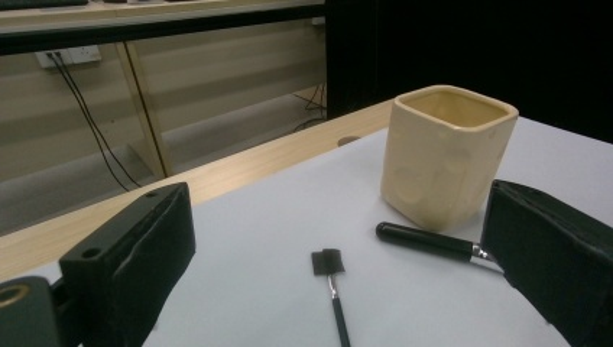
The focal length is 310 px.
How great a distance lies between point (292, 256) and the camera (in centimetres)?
26.8

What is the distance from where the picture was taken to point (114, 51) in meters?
1.133

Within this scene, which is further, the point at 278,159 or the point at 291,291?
the point at 278,159

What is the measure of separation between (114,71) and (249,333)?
4.157 ft

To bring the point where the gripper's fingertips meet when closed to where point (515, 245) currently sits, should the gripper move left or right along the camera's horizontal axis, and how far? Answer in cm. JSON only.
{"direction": "right", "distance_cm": 4.3}

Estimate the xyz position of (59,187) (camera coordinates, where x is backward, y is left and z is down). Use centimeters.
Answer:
(-139.4, 110.7, 6.0)

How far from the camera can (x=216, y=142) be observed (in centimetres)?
174.0

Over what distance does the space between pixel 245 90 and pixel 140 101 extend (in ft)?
1.552

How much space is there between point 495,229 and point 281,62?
162.1cm

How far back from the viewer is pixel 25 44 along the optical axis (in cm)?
69.2

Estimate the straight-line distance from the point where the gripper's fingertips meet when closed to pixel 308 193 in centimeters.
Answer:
22.7

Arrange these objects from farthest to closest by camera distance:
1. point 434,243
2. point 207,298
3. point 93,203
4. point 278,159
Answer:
point 93,203
point 278,159
point 434,243
point 207,298

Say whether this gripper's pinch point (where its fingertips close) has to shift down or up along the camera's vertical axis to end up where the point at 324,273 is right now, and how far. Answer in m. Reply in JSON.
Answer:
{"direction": "down", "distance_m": 0.073}

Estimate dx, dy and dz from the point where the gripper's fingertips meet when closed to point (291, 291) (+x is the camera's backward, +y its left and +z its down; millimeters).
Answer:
(-127, 22, 83)

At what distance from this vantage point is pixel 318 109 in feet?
7.107

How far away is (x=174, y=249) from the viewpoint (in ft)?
0.261

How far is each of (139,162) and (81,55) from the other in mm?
537

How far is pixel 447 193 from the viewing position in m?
0.258

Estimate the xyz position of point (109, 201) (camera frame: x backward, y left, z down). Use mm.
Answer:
(-364, 231, 32)

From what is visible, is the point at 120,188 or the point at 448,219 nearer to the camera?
the point at 448,219

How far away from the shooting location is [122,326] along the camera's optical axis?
0.060m

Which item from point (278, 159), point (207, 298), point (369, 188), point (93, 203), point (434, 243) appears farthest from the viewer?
point (93, 203)

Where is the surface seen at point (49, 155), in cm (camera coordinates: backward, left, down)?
(-113.2, 93.5, -6.7)

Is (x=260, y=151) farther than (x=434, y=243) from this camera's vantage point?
Yes

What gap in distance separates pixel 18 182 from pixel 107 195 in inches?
16.03

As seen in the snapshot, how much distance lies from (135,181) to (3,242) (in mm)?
1271

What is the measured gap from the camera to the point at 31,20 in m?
0.905
